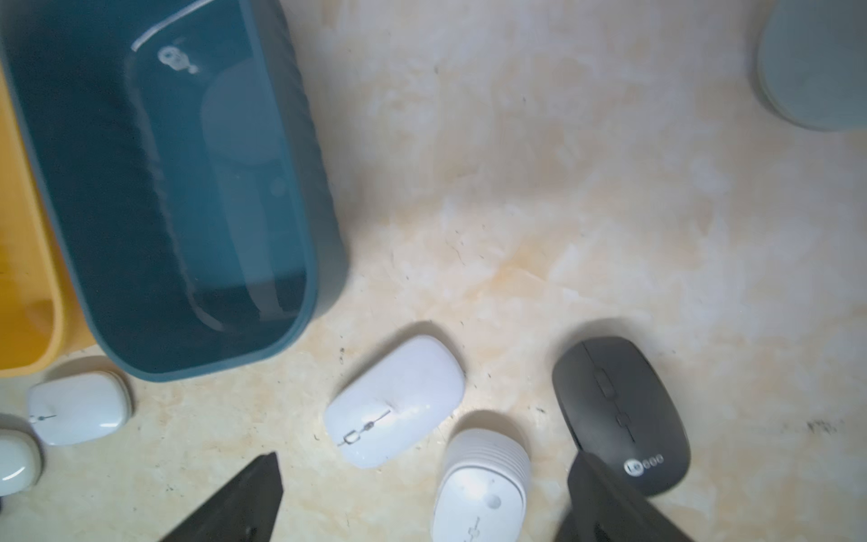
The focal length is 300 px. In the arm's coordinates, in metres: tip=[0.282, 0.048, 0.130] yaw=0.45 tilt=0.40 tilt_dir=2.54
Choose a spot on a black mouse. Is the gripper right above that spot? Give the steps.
Black mouse: at (624, 424)
Where the gripper would land: (464, 341)
Error right in the image ≈ 0.095 m
Error up in the image ≈ -0.031 m
Image right, in the arm's axes = (cos(yaw), sin(yaw)) = (cos(0.45), sin(0.45)) = (0.900, 0.435)
Image up, in the arm's axes = (-sin(yaw), cos(yaw)) = (-0.435, 0.900)
Move = error right * image right + error up * image up = 0.095 * (0.900, 0.435) + (-0.031) * (-0.435, 0.900) = (0.099, 0.013) m
Target = tip + move = (0.282, 0.048) + (0.099, 0.013) = (0.381, 0.061) m
Distance to move = sqrt(0.099^2 + 0.013^2) = 0.100 m
Lined up (within 0.02 m)? 0.100 >= 0.02, so no
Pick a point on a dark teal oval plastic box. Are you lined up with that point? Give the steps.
Dark teal oval plastic box: at (158, 91)
Where the gripper would land: (464, 341)
Error right in the image ≈ -0.228 m
Error up in the image ≈ 0.166 m
Image right, in the arm's axes = (cos(yaw), sin(yaw)) = (cos(0.45), sin(0.45)) = (0.900, 0.435)
Image up, in the arm's axes = (-sin(yaw), cos(yaw)) = (-0.435, 0.900)
Move = error right * image right + error up * image up = -0.228 * (0.900, 0.435) + 0.166 * (-0.435, 0.900) = (-0.277, 0.050) m
Target = tip + move = (0.282, 0.048) + (-0.277, 0.050) = (0.005, 0.098) m
Distance to move = sqrt((-0.277)^2 + 0.050^2) = 0.281 m
Lined up (within 0.02 m)? 0.281 >= 0.02, so no
